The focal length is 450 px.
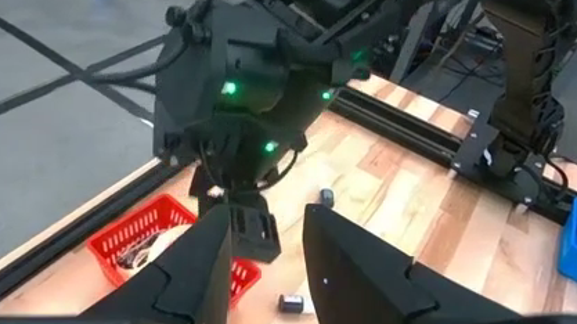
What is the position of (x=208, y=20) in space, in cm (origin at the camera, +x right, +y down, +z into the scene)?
(-4.9, -8.5, 26.3)

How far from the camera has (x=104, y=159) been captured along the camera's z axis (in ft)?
5.87

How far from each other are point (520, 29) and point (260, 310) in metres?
0.40

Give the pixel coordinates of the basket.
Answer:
[148,238]

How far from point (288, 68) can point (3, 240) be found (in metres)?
1.49

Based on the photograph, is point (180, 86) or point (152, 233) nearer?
point (180, 86)

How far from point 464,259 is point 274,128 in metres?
0.41

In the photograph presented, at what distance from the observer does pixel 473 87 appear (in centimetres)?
266.0

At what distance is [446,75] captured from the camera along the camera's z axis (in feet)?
8.85

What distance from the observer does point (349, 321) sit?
0.08 m

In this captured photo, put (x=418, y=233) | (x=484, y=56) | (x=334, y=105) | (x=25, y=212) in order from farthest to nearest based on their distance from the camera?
(x=484, y=56) → (x=25, y=212) → (x=334, y=105) → (x=418, y=233)

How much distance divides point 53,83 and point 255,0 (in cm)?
216.7

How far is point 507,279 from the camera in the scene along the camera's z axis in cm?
61.8

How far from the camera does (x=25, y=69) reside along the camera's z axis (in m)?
2.15

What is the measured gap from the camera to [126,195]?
0.56 m

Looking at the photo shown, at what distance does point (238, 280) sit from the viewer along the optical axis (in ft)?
1.55

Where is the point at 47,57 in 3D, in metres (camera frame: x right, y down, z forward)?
(-1.320, -0.573, 2.288)

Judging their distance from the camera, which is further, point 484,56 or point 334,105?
point 484,56
